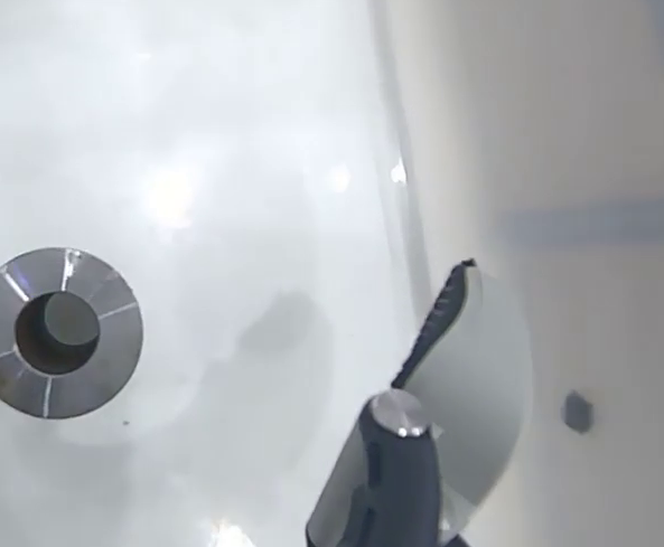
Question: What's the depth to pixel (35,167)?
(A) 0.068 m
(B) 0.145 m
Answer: B

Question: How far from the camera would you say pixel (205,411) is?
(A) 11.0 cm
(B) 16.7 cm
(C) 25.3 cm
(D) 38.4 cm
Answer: B

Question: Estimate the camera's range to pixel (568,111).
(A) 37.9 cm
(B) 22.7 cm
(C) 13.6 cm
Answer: C

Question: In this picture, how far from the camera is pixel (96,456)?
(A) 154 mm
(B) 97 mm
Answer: A

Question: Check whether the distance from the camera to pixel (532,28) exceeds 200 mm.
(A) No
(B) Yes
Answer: A

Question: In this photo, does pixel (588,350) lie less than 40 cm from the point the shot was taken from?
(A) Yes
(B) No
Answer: A

